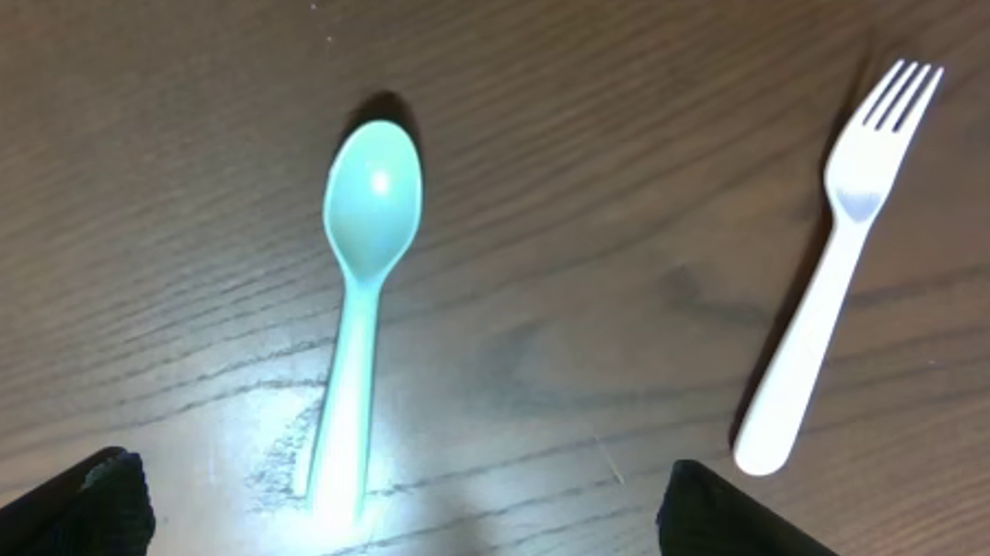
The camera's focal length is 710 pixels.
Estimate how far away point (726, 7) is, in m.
0.235
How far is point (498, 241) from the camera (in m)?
0.254
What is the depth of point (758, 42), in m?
0.239
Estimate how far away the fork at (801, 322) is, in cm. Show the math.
Actual span ≈ 15.7 cm
Opposite edges: (743, 469), (906, 63)
Span in pixels = √((906 - 743)² + (469 - 63)²) = 437 px
Distance = focal length × actual span / span in pixels = 710 × 15.7 / 437 = 25.5 cm
